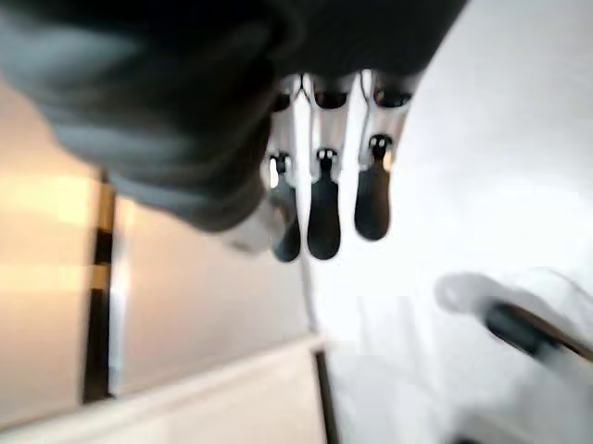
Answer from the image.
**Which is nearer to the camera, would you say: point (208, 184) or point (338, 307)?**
Point (208, 184)

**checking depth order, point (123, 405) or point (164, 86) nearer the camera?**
Point (164, 86)

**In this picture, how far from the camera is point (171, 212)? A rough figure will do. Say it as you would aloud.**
Seven centimetres

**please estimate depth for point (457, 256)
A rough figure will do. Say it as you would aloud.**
Sixty centimetres

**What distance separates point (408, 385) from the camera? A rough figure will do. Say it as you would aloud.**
Sixty-three centimetres

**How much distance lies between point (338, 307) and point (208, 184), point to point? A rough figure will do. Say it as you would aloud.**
Seventy-five centimetres

